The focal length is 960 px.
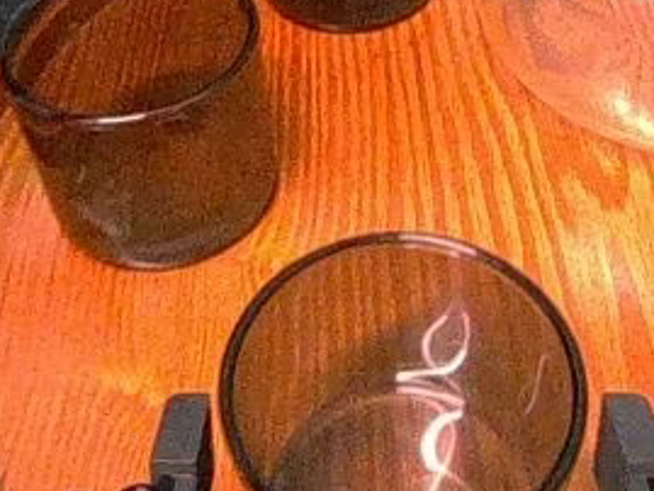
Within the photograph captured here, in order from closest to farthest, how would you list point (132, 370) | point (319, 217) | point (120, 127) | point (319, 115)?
point (120, 127)
point (132, 370)
point (319, 217)
point (319, 115)

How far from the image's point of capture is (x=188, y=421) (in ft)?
0.569

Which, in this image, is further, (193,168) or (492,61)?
(492,61)

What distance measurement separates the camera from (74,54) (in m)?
0.274

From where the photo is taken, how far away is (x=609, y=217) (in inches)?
10.70

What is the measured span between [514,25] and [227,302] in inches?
4.65

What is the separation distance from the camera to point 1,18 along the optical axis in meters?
0.356

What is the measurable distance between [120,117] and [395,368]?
0.088 m

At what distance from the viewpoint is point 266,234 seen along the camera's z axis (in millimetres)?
277

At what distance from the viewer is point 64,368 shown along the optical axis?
25.3cm

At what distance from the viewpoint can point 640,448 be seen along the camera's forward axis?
0.542 feet

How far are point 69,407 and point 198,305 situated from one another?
0.041 metres

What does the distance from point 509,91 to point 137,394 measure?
0.492 feet

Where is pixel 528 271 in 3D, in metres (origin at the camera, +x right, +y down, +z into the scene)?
(0.055, 0.007, 0.262)

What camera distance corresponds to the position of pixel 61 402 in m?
0.247

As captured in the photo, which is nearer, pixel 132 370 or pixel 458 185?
pixel 132 370

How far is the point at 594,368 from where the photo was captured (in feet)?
0.795

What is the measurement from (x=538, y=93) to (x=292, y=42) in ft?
0.299

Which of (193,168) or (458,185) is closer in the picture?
(193,168)

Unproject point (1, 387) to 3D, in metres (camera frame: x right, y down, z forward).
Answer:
(-0.082, 0.035, 0.251)

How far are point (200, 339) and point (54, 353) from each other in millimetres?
38

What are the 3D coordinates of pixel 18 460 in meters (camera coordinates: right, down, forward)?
(-0.073, 0.050, 0.238)

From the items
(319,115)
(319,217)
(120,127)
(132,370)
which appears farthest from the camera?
(319,115)
